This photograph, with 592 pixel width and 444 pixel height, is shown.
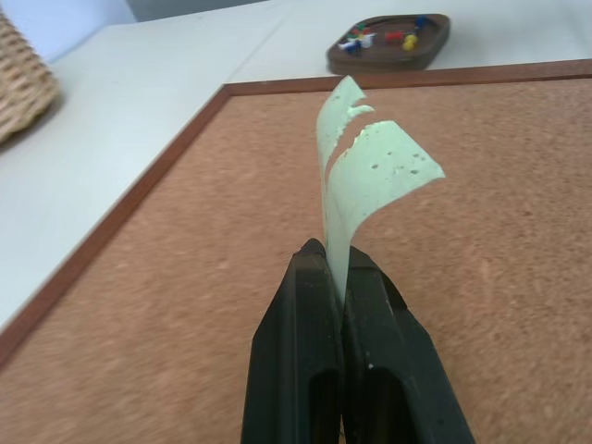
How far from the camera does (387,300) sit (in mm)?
70

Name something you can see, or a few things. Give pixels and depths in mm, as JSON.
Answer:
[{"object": "green note", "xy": [370, 177], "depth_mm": 67}]

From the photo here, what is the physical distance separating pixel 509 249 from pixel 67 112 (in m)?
0.441

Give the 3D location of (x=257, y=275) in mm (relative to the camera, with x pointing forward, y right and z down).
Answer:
(161, -17, 23)

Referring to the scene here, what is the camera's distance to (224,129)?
261 millimetres

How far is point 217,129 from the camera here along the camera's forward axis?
0.864 feet

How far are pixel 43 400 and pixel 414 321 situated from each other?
0.153m

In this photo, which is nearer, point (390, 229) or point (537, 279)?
point (537, 279)

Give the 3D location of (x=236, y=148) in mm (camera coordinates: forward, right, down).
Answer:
(240, -40, -50)

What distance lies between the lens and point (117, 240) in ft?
0.665

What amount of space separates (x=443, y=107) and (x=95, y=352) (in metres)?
0.220

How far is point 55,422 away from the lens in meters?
0.136

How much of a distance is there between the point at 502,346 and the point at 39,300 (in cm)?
20.7

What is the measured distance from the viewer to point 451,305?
0.130 metres

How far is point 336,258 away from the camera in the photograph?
0.076m

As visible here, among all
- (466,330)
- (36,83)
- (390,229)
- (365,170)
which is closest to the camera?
(365,170)

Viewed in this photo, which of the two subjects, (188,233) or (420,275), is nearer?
(420,275)

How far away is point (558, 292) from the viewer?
4.89 inches
